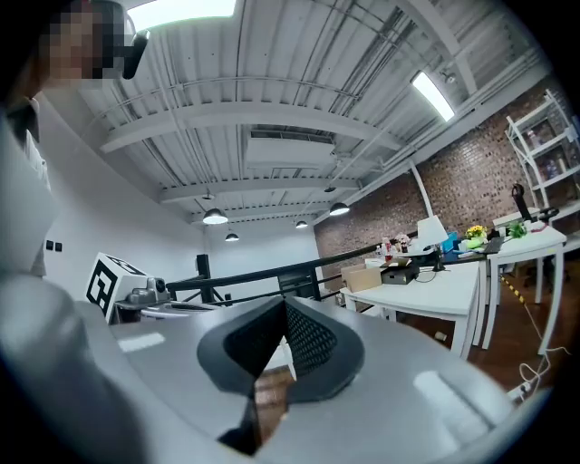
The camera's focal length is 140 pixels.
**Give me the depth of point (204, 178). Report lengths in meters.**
Around 2.774 m.

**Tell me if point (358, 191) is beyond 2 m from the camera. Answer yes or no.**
Yes

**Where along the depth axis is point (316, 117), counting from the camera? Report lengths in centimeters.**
Roughly 158.1 cm.

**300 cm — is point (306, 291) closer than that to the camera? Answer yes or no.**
No

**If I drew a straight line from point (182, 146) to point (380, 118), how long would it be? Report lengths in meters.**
3.464 m or so.

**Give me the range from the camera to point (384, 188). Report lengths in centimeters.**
The depth is 331.5 cm.

